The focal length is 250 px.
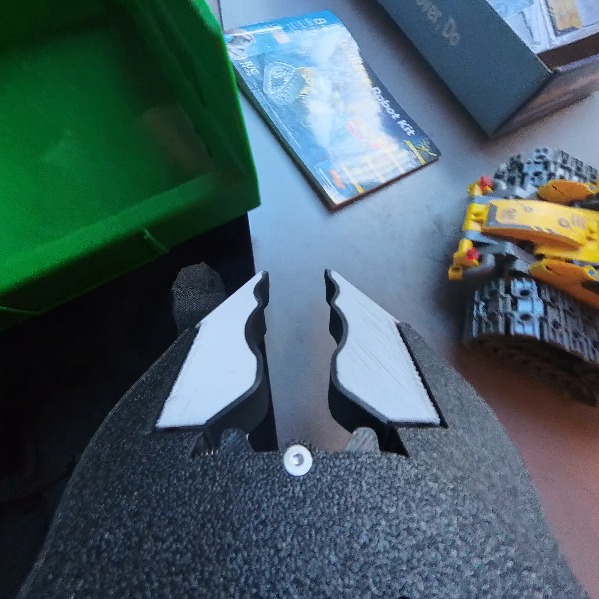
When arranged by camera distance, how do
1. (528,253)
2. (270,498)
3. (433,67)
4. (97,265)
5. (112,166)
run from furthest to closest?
1. (433,67)
2. (112,166)
3. (528,253)
4. (97,265)
5. (270,498)

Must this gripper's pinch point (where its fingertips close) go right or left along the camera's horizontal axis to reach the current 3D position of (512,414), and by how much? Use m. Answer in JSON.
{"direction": "right", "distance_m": 0.143}

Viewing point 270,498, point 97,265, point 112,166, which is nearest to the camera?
point 270,498

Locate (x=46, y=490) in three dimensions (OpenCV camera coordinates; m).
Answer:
(-0.177, 0.133, 0.175)

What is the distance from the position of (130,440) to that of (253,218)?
146 millimetres

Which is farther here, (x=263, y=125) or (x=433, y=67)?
(x=433, y=67)

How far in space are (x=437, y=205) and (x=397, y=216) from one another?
0.139 feet

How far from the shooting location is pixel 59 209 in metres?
0.165

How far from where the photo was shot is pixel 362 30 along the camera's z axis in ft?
0.850

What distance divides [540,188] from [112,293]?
0.330 m

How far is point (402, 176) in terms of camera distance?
0.213 metres

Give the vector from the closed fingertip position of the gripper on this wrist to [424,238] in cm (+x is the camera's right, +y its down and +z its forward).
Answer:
(9.9, -3.4, 4.5)

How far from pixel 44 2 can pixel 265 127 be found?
169mm

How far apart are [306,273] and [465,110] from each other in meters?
0.250

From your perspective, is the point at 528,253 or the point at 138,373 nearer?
the point at 528,253

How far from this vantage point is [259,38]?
0.708 feet

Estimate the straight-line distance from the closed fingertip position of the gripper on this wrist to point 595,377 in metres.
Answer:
0.208

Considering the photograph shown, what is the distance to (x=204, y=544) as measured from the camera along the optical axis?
4.1cm

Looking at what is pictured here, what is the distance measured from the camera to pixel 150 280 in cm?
19.7

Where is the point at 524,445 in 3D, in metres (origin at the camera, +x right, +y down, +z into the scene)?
(0.145, 0.094, 0.163)

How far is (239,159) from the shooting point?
124 millimetres

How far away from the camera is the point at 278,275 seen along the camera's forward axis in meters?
0.166

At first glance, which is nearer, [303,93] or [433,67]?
[303,93]

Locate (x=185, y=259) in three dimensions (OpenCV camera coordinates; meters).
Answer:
(-0.077, -0.027, 0.170)

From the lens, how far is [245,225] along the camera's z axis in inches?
6.77

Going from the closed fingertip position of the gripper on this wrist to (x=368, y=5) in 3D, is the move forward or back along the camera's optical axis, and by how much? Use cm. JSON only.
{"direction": "forward", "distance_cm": 12.0}

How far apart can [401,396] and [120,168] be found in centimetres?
22.0
